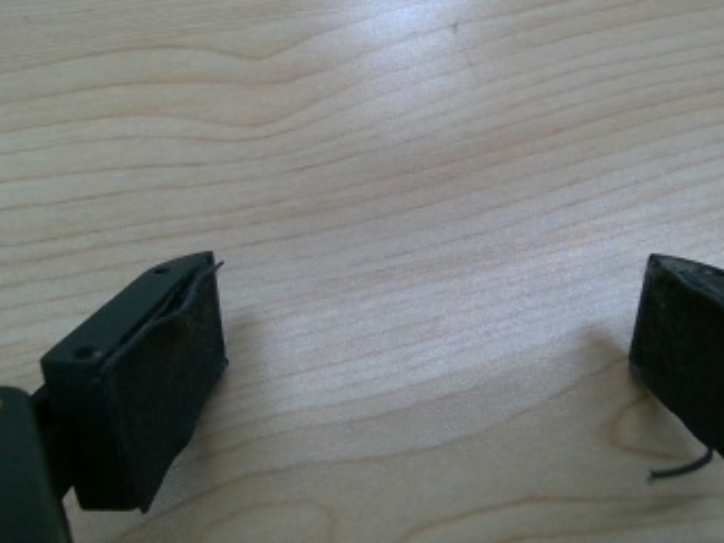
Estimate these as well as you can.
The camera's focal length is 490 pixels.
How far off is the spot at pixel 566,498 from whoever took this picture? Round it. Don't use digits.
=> nine centimetres
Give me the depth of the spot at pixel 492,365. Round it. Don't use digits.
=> ten centimetres
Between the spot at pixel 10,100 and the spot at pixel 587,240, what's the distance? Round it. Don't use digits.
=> fifteen centimetres
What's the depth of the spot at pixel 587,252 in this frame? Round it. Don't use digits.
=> eleven centimetres
